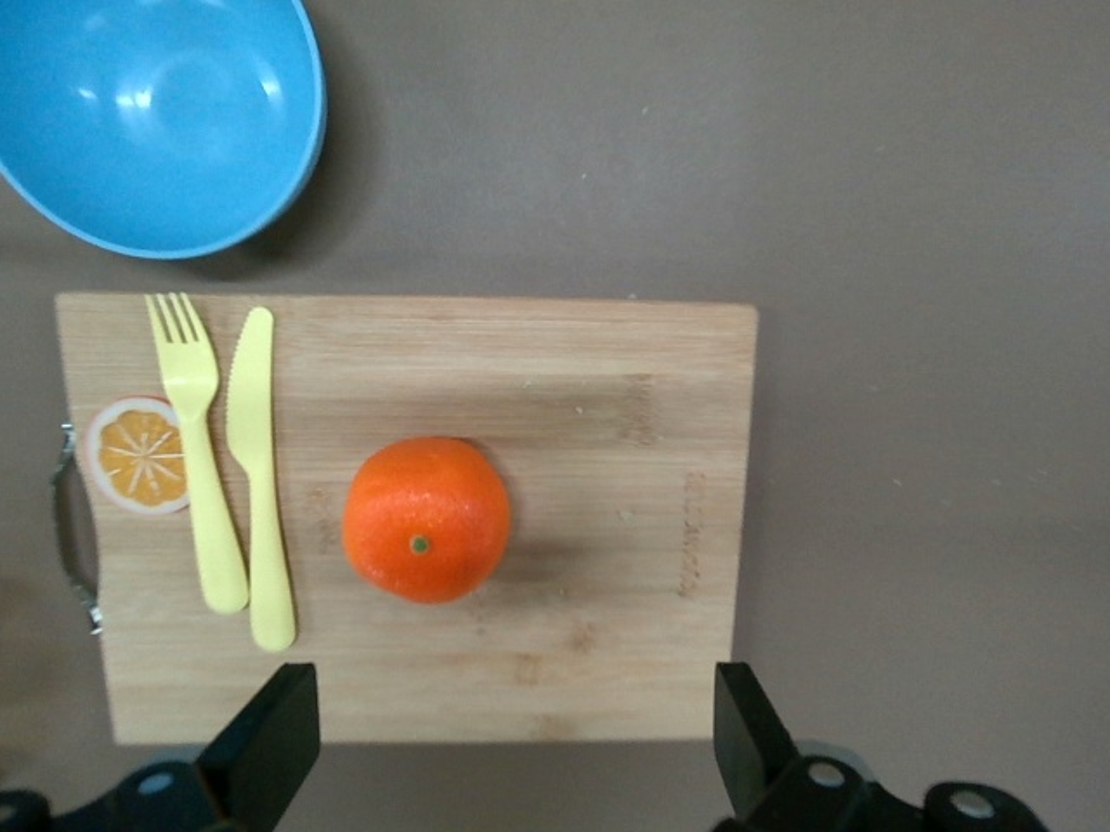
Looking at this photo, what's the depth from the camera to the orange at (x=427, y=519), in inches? around 11.0 inches
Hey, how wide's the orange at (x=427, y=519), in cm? around 7.3 centimetres
